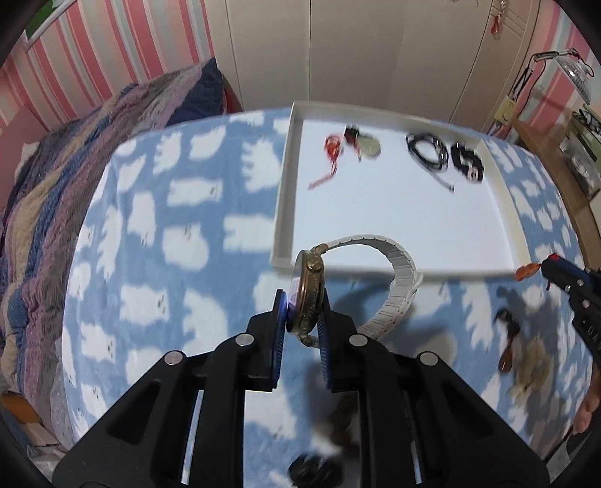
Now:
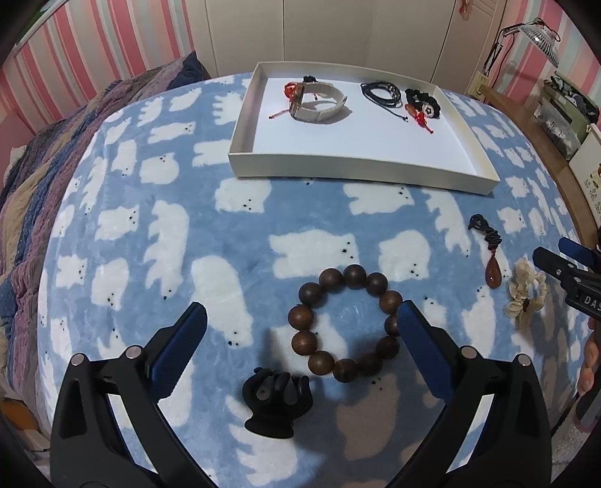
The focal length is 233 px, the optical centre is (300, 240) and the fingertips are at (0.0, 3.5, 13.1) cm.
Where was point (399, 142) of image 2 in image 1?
[446, 228]
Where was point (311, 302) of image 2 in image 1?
[348, 409]
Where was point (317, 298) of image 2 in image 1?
[353, 405]
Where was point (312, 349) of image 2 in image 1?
[346, 442]
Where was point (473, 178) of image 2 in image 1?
[510, 273]
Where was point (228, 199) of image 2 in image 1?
[269, 300]
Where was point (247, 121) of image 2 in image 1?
[284, 199]
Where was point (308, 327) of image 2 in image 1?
[344, 427]
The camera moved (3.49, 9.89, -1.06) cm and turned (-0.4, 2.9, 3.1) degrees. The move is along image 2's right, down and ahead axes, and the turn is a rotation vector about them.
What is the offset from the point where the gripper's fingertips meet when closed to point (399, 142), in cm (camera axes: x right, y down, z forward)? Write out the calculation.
Same point in image 1: (446, 228)
Lens distortion: too large to triangulate
Estimated depth ≈ 27.2 cm
Right of the camera ≈ 13.3 cm
Down from the camera ≈ -13.2 cm
Offset = (right, down, depth) − fingertips = (13.3, -13.2, 27.2) − (0.0, 3.5, 13.1) = (13.3, -16.7, 14.1) cm
If I closed now, would that point be between the fingertips? no
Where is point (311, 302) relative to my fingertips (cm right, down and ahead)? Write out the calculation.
Same point in image 1: (348, 409)
Lens distortion: too large to triangulate
Estimated depth ≈ 17.5 cm
Right of the camera = (x − centre x) × depth ÷ focal length = (311 − 300) × 17.5 ÷ 233 = 0.8 cm
Down from the camera = (y − centre y) × depth ÷ focal length = (302 − 240) × 17.5 ÷ 233 = 4.7 cm
Offset = (right, down, depth) − fingertips = (0.8, 4.7, 17.5) − (0.0, 3.5, 13.1) = (0.8, 1.2, 4.4) cm
If I closed now, would that point be between the fingertips? no
